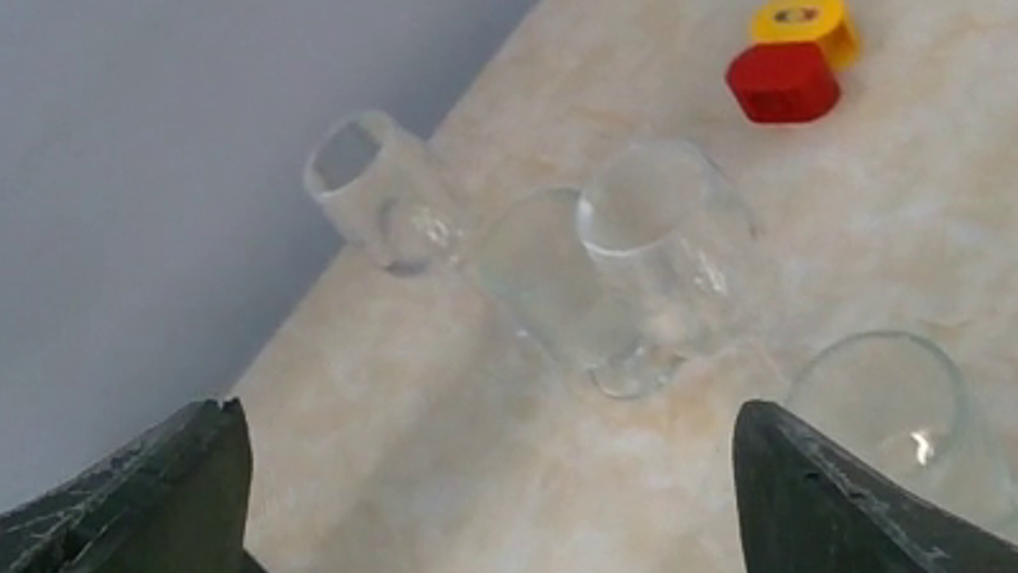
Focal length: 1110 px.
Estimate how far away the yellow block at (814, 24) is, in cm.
69.9
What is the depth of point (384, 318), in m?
0.77
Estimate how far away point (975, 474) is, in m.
0.40
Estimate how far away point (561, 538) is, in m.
0.58
